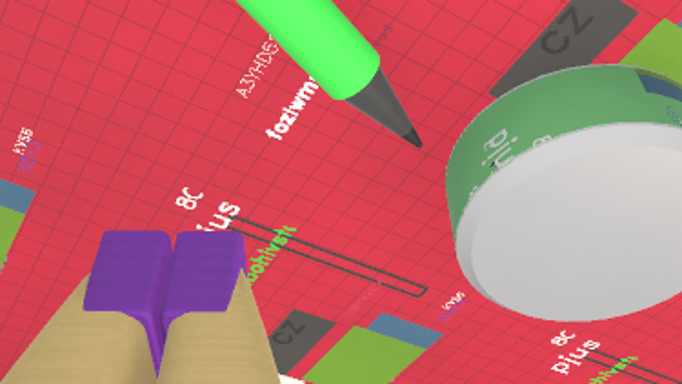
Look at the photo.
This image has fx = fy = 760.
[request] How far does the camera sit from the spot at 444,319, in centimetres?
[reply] 30.9 cm
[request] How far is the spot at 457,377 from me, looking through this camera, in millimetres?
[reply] 339 mm
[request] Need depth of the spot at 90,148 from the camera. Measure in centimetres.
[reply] 24.1 cm
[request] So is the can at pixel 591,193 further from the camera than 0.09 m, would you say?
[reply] yes
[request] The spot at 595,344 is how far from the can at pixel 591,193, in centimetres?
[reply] 13.6 cm
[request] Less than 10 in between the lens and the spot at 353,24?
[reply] yes
